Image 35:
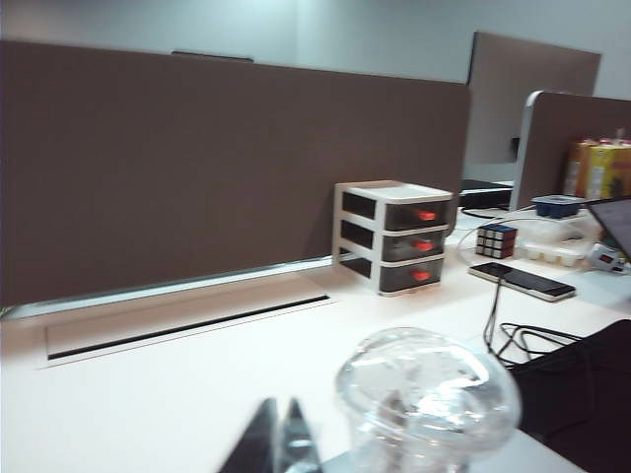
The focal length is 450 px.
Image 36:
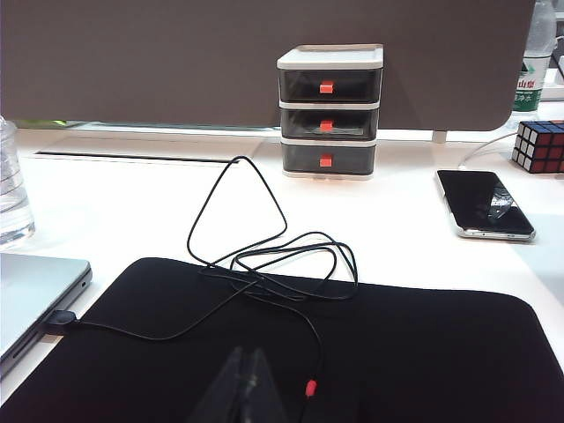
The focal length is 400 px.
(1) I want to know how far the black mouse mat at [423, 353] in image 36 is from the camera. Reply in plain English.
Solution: It's roughly 0.281 m from the lens.
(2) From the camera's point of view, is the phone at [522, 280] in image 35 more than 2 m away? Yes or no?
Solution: No.
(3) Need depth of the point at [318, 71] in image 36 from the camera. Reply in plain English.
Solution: The depth is 0.498 m.
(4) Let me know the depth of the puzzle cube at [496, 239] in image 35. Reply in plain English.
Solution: It's about 0.901 m away.
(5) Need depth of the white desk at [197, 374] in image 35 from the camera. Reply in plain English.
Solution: That's 0.470 m.
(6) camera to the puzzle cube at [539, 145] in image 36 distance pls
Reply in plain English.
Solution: Estimated at 0.529 m.
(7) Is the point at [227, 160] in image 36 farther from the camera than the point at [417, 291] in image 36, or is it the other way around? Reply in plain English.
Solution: Probably the point at [227, 160] in image 36.
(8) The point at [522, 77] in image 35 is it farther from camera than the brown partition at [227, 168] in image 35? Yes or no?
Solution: Yes.
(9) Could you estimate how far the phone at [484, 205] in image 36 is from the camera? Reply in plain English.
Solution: 0.456 m or so.
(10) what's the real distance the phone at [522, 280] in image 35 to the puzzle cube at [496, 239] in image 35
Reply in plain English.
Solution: Around 0.156 m, point to point.
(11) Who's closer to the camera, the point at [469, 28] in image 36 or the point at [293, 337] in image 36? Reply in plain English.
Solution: I'd say the point at [293, 337] in image 36.
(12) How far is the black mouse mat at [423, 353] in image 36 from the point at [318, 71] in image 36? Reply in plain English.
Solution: My estimate is 0.352 m.
